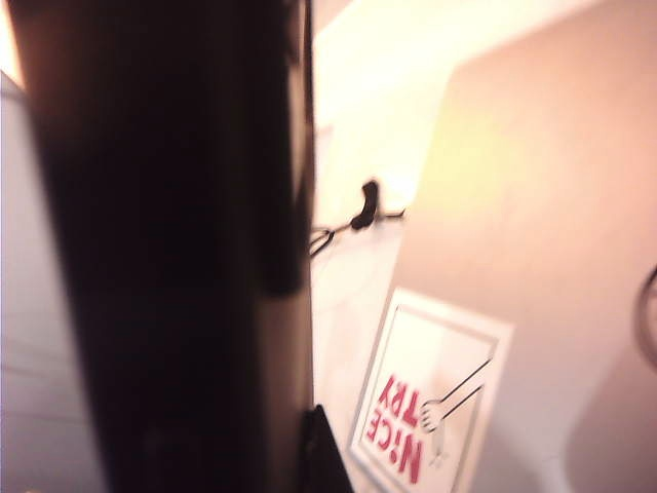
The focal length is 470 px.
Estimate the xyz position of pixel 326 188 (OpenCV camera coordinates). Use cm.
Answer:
(-0.8, -5.9, 48.3)

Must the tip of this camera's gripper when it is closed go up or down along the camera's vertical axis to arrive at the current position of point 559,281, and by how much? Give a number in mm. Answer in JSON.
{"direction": "up", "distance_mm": 23}

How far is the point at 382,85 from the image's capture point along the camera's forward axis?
0.42 meters

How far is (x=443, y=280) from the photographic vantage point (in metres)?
0.23

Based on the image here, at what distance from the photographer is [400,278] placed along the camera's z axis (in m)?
0.27

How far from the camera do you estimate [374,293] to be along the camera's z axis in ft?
1.10

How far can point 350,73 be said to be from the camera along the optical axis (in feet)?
1.68

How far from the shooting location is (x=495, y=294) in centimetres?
20.2

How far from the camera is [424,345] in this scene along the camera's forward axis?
9.30 inches

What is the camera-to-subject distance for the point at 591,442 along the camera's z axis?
0.15 metres

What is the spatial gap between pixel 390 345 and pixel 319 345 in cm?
14.3

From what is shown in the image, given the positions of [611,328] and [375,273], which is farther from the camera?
[375,273]

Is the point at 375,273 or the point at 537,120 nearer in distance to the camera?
the point at 537,120

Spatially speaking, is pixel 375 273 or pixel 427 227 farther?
pixel 375 273

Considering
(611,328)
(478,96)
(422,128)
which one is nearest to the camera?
(611,328)

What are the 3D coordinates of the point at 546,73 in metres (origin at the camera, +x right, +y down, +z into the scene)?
(0.094, -0.076, 0.209)

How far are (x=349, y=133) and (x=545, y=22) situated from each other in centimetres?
24.0

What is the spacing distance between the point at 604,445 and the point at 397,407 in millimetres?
112

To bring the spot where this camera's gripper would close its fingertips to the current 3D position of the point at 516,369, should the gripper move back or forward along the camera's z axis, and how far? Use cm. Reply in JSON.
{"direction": "forward", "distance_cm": 8.6}

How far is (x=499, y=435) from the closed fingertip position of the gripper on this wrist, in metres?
0.12

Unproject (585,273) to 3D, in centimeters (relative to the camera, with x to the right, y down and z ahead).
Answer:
(8.8, 1.0, 16.5)

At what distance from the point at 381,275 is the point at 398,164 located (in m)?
0.09

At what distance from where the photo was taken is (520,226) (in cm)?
19.8

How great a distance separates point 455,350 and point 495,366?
0.084 feet

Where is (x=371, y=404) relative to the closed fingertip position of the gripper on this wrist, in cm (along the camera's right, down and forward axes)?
(3.0, 5.3, 17.0)

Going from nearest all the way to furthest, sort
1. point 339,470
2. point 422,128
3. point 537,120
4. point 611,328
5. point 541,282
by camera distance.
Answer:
point 339,470, point 611,328, point 541,282, point 537,120, point 422,128

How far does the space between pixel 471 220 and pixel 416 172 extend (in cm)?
11.0
